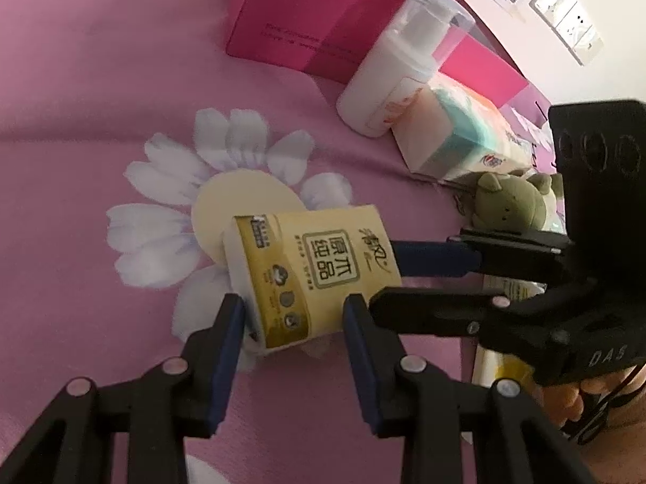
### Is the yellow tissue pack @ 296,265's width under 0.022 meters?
Nope

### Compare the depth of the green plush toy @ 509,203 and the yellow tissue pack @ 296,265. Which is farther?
I'd go with the green plush toy.

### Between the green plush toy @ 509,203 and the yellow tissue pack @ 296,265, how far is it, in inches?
6.6 inches

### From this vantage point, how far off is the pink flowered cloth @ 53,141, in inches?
The camera is 5.2 inches from the pink flowered cloth @ 53,141.

